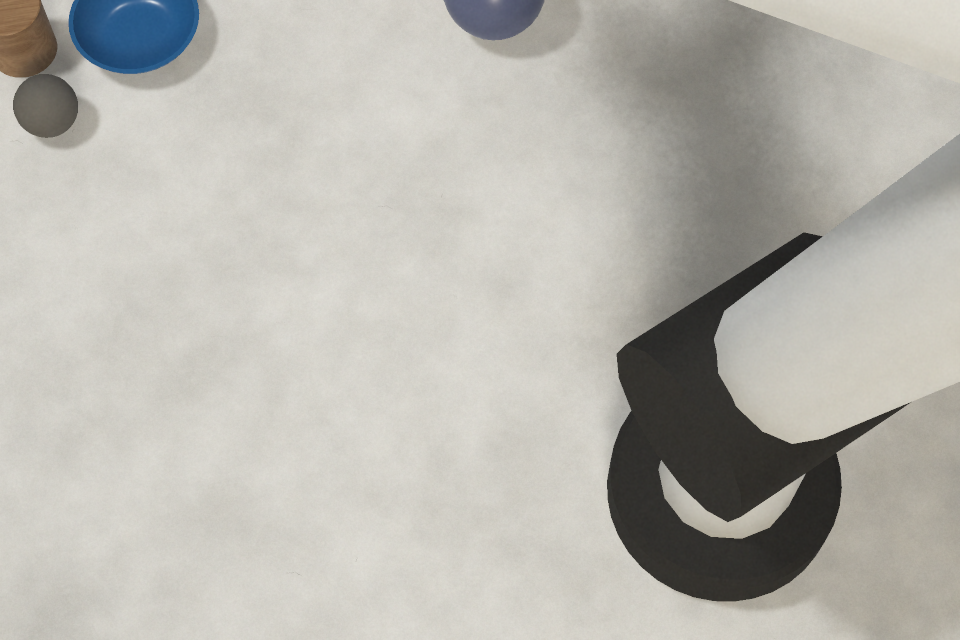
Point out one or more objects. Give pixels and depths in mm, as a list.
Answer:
- bowl [132, 32]: 1129 mm

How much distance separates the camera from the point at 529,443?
1.02 m

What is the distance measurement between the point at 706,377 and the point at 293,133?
1.349 ft

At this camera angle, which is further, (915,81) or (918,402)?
(915,81)

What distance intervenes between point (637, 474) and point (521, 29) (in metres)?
0.31

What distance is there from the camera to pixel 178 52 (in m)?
1.10

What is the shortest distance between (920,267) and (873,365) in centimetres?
8.4

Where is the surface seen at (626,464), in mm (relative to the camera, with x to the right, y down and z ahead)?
(82, 81, 975)

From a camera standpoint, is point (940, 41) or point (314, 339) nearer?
point (940, 41)

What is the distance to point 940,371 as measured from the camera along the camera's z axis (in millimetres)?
622

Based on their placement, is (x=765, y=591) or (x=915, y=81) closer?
(x=765, y=591)

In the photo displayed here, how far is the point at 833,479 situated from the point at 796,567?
56 millimetres

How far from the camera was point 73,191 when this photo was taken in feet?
3.56

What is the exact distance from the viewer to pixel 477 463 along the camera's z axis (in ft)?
3.32

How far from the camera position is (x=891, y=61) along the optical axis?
3.696 ft

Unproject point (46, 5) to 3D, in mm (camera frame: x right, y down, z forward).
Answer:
(-286, -207, 1142)

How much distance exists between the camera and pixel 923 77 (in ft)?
3.68

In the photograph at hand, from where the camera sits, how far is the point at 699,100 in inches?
43.85
